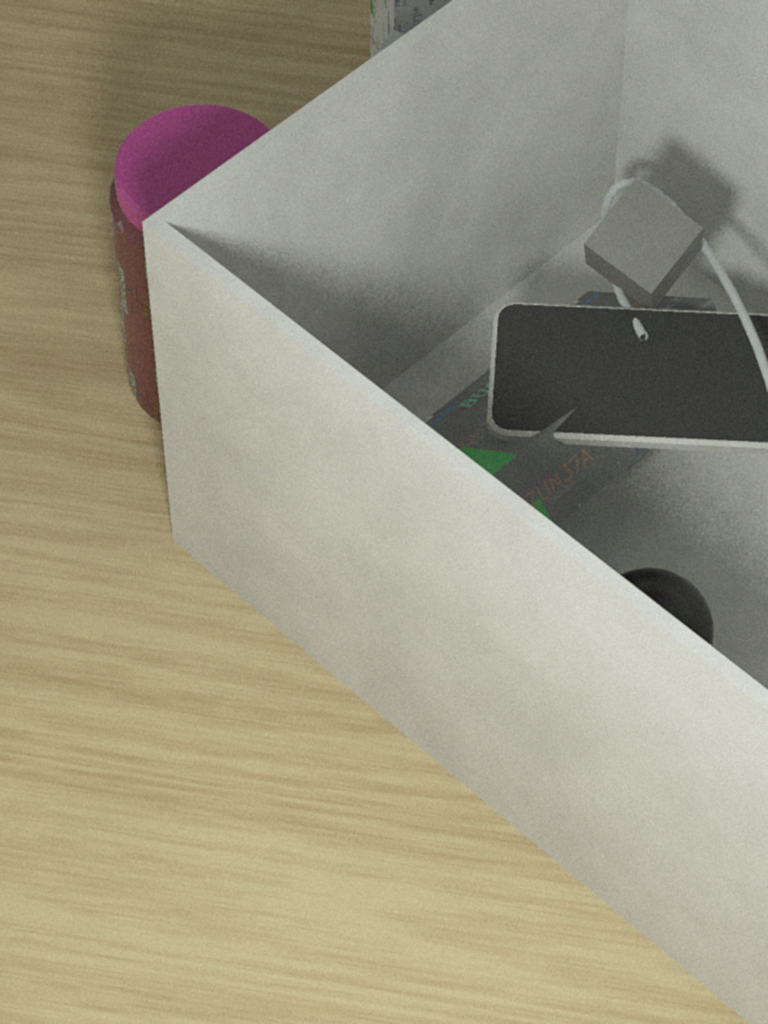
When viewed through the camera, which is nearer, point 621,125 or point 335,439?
point 335,439

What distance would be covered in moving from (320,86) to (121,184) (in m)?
0.268

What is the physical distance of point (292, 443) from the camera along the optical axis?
1.351 metres

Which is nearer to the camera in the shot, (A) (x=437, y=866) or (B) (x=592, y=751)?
(B) (x=592, y=751)

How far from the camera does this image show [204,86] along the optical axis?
1.684m

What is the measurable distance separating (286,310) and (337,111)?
0.352 feet

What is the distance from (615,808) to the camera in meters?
1.329

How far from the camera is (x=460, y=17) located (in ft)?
4.621

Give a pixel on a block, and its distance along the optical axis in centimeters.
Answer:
[643, 244], 144.4 centimeters

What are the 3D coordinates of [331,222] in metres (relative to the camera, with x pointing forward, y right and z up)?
(1.430, -0.023, 0.128)

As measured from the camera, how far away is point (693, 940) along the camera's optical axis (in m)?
1.348

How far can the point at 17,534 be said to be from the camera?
151.0cm

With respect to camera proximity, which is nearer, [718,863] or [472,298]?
[718,863]

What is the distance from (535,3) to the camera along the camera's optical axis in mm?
1449

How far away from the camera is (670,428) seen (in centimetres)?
143.4

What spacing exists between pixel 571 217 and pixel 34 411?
280 millimetres

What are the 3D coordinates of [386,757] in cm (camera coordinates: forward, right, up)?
(143.6, 0.1, -10.9)

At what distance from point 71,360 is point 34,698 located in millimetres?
196
